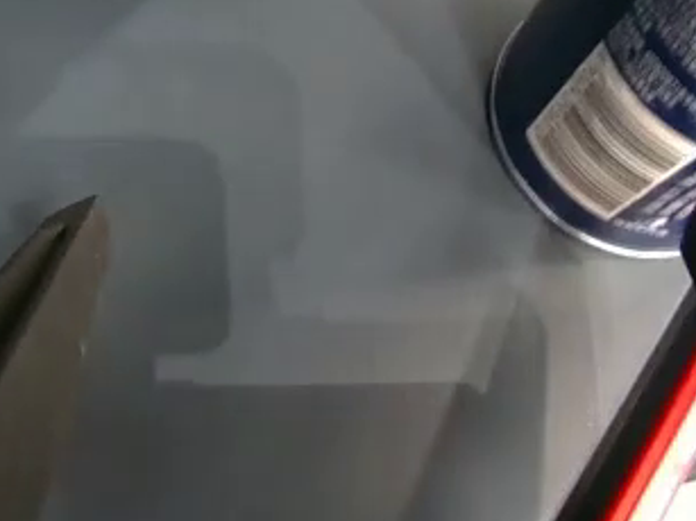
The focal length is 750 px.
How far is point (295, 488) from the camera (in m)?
0.139
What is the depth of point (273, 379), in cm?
14.4
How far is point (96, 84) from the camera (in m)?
0.159
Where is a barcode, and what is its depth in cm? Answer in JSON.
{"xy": [610, 152], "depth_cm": 13.5}
